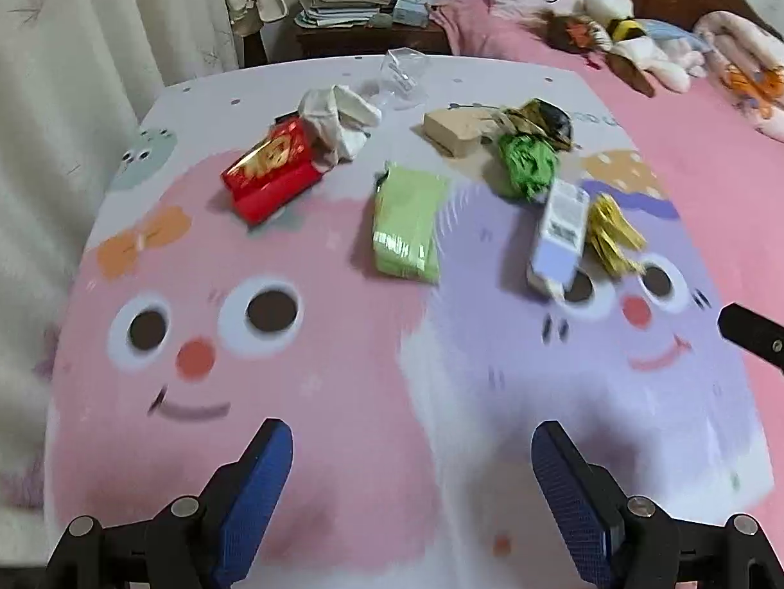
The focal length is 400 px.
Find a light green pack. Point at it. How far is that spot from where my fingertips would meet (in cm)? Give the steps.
Where the fingertips would meet: at (409, 430), depth ≈ 13.1 cm
Light green pack: at (404, 222), depth ≈ 33.7 cm
Forward = object depth - fingertip depth = 33.7 - 13.1 = 20.6 cm
Right of the fingertips ≈ -0.5 cm
Down from the fingertips ≈ -12.6 cm
Straight-line distance = sqrt(forward^2 + right^2 + down^2) = sqrt(20.6^2 + (-0.5)^2 + (-12.6)^2) = 24.2 cm
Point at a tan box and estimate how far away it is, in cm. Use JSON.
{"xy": [456, 132], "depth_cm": 39.6}
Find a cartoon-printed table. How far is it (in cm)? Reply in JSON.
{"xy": [331, 402], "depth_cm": 28.3}
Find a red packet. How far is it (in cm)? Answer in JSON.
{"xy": [273, 170], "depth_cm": 34.5}
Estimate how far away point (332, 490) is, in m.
0.26
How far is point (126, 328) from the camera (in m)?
0.29
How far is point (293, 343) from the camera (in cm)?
30.1
